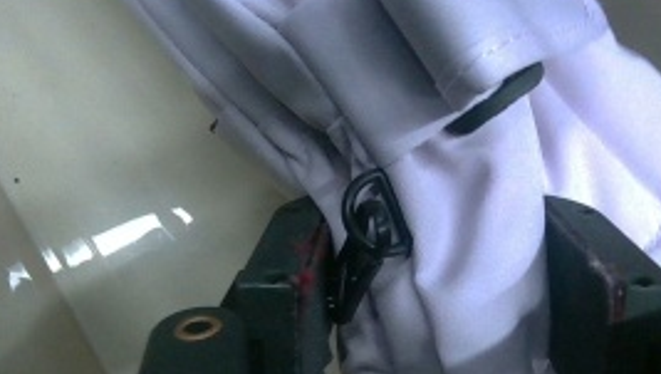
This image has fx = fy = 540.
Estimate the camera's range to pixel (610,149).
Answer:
0.111 m
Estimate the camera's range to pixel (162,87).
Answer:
0.192 m
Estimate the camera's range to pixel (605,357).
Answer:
0.070 m
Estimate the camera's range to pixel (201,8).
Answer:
0.102 m
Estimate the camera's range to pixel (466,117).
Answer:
0.085 m
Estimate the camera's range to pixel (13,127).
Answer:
0.179 m
